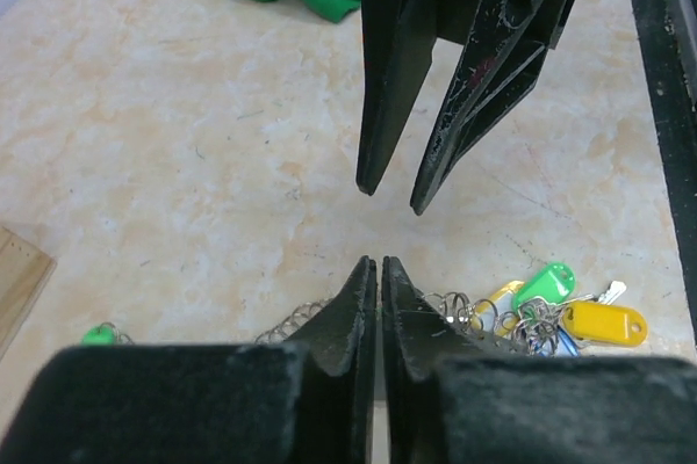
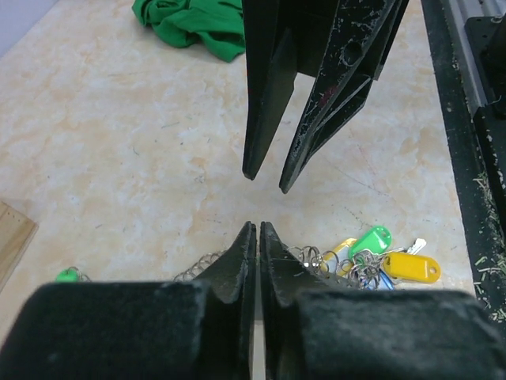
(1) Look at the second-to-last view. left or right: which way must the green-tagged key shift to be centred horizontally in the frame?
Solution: left
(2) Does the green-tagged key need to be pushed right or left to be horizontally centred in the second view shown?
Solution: left
